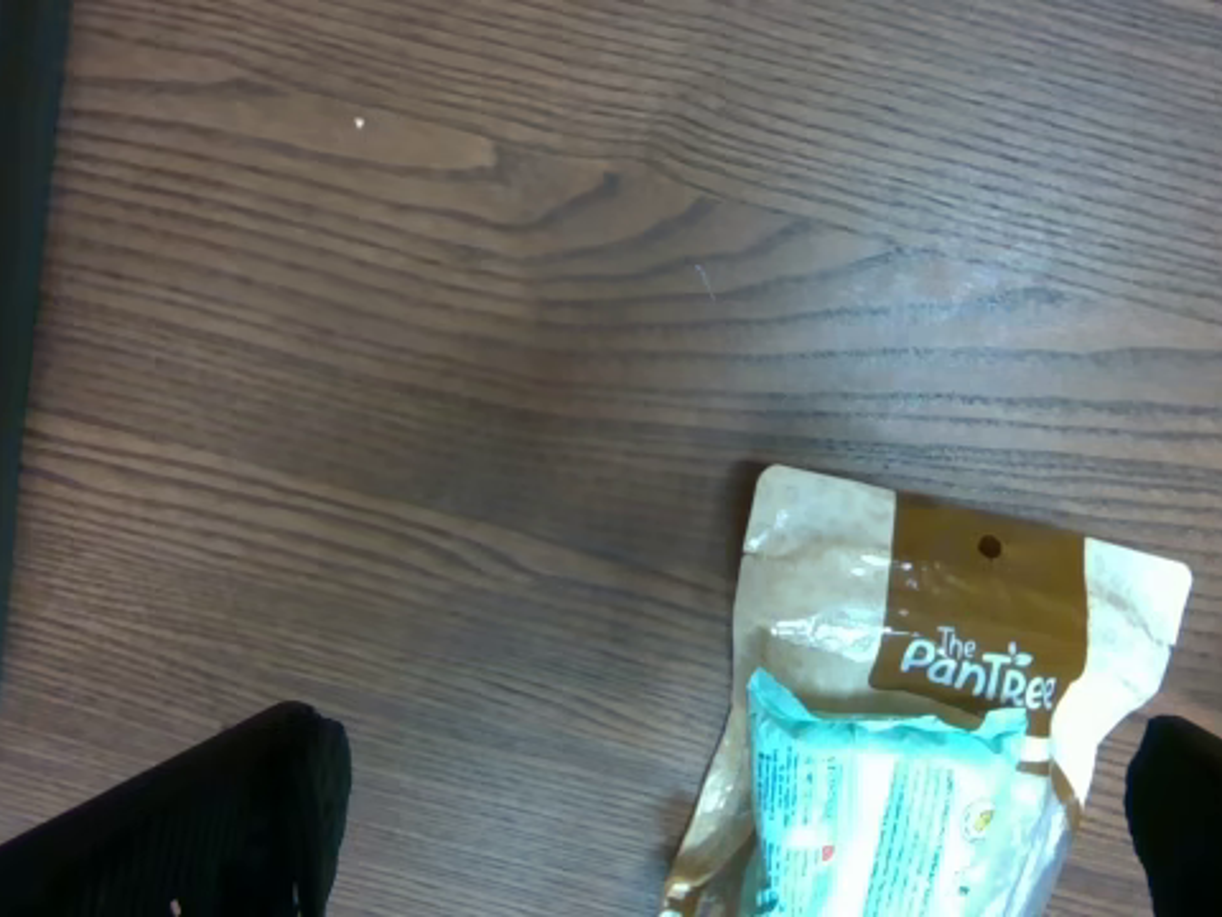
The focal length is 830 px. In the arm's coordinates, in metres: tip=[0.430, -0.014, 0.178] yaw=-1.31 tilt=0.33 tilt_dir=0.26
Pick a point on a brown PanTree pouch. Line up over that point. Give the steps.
Brown PanTree pouch: pixel (925, 610)
Going straight down, the gripper lands at: (725, 493)
Error right in the image ~ 0.059 m
Error up in the image ~ -0.028 m
Image right, in the arm's axes = (cos(yaw), sin(yaw)) = (cos(-1.31), sin(-1.31)) = (0.258, -0.966)
Image up, in the arm's axes = (-sin(yaw), cos(yaw)) = (0.966, 0.258)
Move = error right * image right + error up * image up = 0.059 * (0.258, -0.966) + (-0.028) * (0.966, 0.258) = (-0.012, -0.064) m
Target = tip + move = (0.430, -0.014) + (-0.012, -0.064) = (0.418, -0.078) m
Length of the move = sqrt((-0.012)**2 + (-0.064)**2) = 0.065 m
Lined up already (within 0.02 m)? 0.065 >= 0.02, so no
